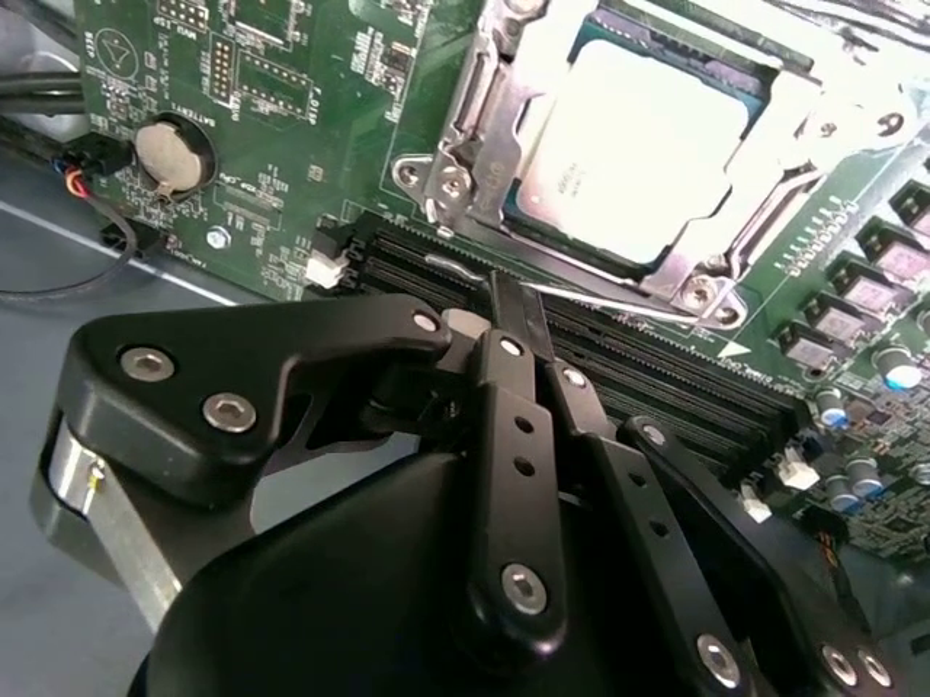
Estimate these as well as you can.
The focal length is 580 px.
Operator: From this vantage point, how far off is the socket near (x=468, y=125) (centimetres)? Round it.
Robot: 14 cm
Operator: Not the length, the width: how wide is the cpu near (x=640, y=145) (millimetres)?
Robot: 44 mm
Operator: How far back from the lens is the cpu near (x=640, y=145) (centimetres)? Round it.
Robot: 13 cm
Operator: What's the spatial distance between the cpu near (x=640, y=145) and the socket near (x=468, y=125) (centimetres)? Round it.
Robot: 4 cm
